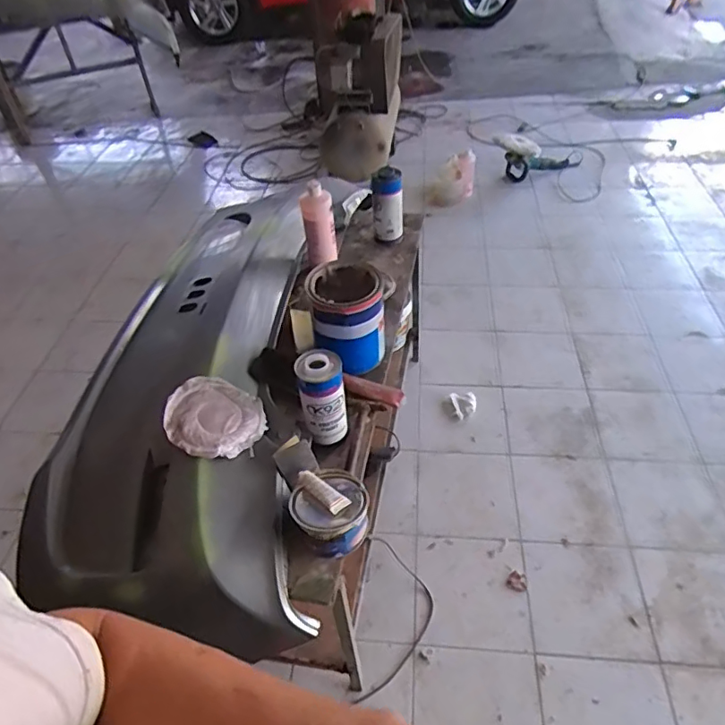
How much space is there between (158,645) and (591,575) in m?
1.39

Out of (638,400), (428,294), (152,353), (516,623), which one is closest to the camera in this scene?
(152,353)

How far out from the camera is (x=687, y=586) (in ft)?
4.67

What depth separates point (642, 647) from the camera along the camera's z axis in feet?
4.41

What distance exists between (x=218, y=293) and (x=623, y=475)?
129.9 centimetres

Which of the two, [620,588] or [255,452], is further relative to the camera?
[620,588]

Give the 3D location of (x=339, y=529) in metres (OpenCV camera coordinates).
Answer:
(-0.036, 0.265, 0.867)

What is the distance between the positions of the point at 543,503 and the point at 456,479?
0.26m

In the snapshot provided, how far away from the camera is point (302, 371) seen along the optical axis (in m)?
0.96

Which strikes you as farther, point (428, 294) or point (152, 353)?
point (428, 294)

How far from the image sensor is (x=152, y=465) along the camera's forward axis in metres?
1.00

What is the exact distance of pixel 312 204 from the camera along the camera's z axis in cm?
134.3

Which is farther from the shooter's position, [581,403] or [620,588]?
[581,403]

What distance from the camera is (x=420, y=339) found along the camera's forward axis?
2040 mm

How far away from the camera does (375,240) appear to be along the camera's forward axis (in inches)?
61.58

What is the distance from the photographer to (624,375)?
192.5 centimetres

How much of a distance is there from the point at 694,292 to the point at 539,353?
30.69 inches

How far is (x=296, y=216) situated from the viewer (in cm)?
157.6

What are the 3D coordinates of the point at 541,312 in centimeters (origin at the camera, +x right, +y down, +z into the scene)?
(71.1, -19.8, 217.7)

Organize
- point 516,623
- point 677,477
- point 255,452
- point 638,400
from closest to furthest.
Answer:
1. point 255,452
2. point 516,623
3. point 677,477
4. point 638,400

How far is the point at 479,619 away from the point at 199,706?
123.6cm

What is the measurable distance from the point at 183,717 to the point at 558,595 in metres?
1.33

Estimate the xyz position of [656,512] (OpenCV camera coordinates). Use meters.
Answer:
(0.841, 0.429, 1.564)
